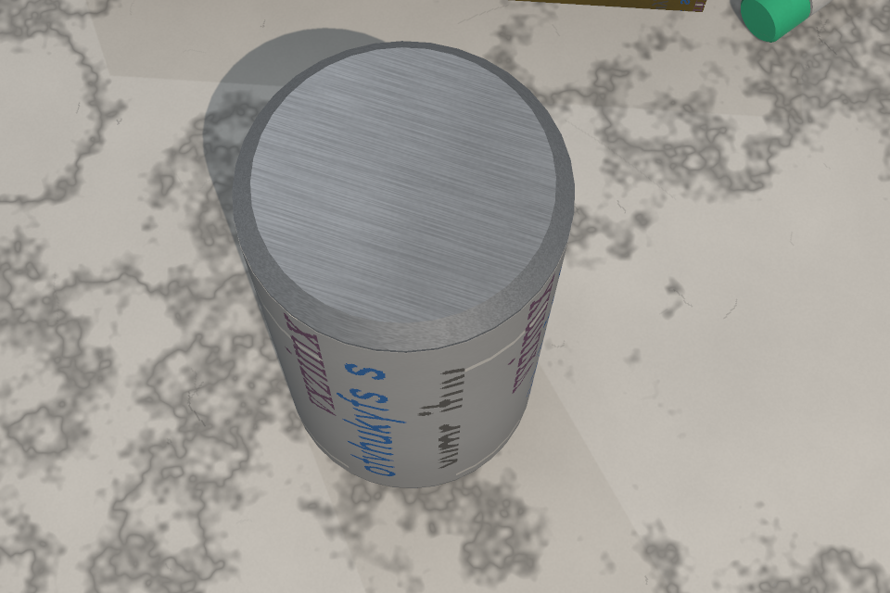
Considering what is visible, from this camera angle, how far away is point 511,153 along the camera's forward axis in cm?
24.8

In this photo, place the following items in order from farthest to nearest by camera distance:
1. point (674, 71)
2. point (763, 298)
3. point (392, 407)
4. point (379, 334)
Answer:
point (674, 71) > point (763, 298) > point (392, 407) > point (379, 334)

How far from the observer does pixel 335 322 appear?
9.34 inches

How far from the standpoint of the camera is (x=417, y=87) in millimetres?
253

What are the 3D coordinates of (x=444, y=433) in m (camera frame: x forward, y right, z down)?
(0.296, 0.000, 0.031)

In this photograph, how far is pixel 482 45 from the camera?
0.398m

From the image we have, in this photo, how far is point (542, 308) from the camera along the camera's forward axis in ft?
0.852

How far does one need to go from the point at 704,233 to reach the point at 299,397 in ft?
0.444

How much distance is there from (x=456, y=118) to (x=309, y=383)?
0.069 metres

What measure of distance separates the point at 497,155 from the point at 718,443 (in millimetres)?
141

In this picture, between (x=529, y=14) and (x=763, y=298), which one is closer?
(x=763, y=298)

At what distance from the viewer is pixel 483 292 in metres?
0.238

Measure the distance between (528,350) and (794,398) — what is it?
0.113 metres

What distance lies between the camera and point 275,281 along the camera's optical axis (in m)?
0.240

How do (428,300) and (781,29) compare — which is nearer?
(428,300)

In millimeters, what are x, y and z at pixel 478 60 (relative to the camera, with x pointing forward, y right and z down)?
(258, 7, -47)

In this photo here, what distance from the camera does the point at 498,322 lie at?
24.0 centimetres
